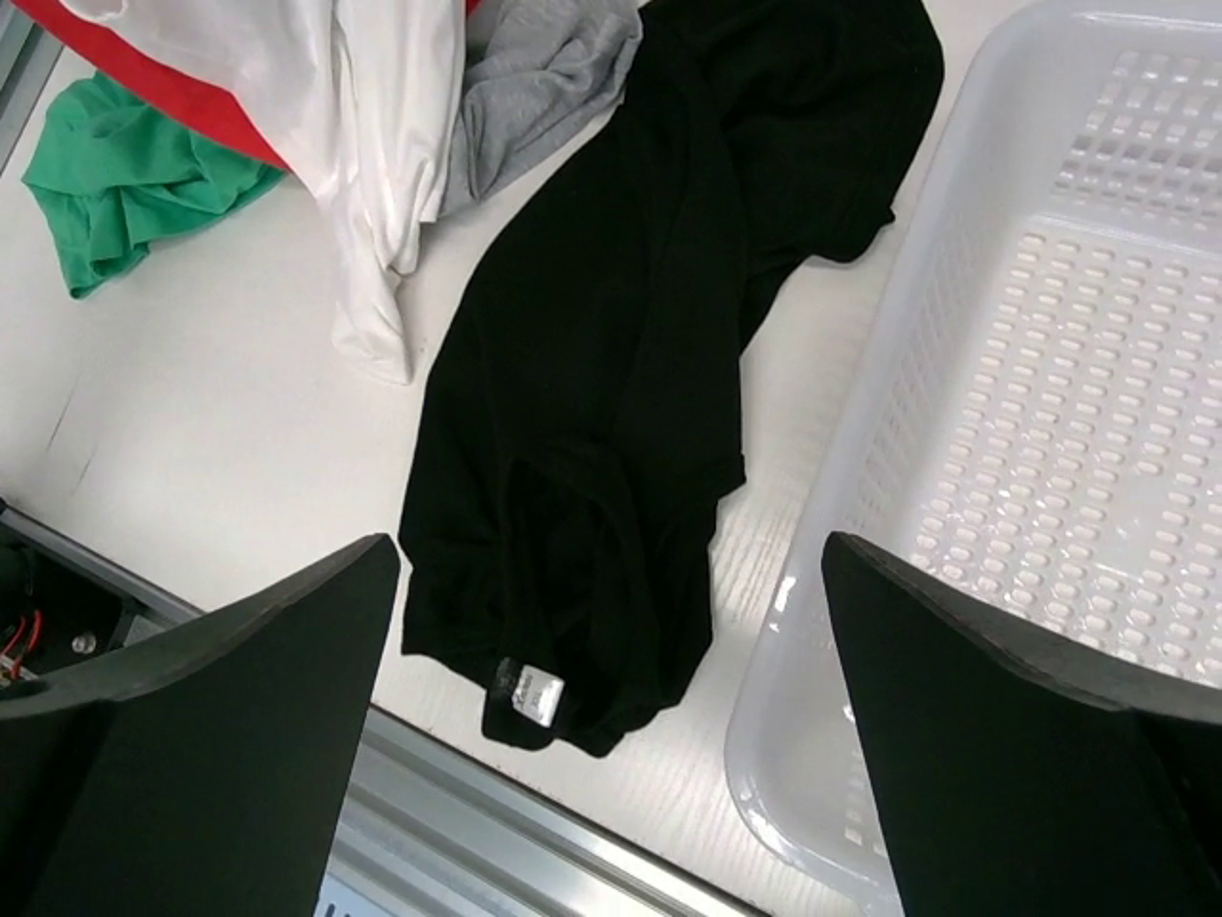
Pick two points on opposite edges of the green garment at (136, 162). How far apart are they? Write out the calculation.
Actual size ≈ 12.3 cm
Endpoints: (89, 79), (176, 234)
Size in pixels = √((176 - 89)² + (234 - 79)²) = 178 px
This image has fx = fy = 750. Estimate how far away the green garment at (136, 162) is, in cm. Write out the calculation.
Depth = focal length × actual size / size in pixels = 750 × 12.3 / 178 = 51.8 cm
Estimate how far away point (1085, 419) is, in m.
0.350
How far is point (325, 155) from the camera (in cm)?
45.6
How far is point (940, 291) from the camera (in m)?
0.308
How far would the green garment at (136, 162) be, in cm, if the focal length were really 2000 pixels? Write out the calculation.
Depth = focal length × actual size / size in pixels = 2000 × 12.3 / 178 = 138.2 cm
